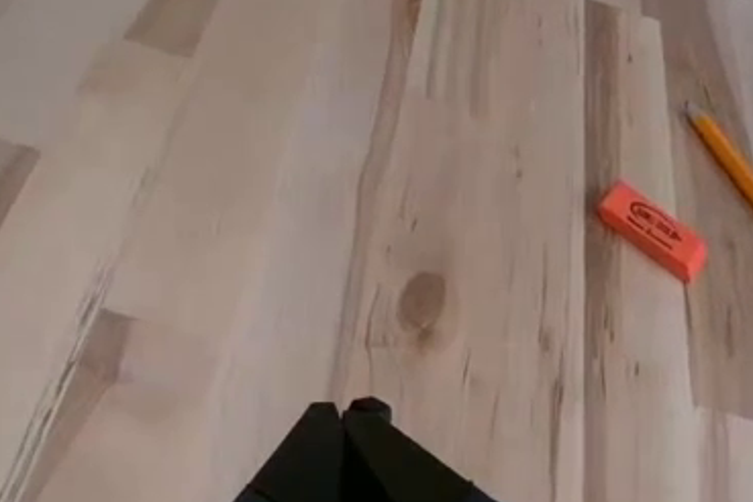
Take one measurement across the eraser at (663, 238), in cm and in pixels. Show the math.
Real size ≈ 4.8 cm
Opposite edges: (607, 197), (703, 267)
Size in the image = sqrt((703 - 607)^2 + (267 - 197)^2) = 119 px
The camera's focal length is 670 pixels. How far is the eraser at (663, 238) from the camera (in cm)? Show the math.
Depth = focal length * real size / size in the image = 670 * 4.8 / 119 = 27.0 cm
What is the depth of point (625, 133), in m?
0.309
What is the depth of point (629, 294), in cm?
26.5
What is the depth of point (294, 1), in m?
0.314
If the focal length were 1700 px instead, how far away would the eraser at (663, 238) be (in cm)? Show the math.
Depth = focal length * real size / size in the image = 1700 * 4.8 / 119 = 68.6 cm
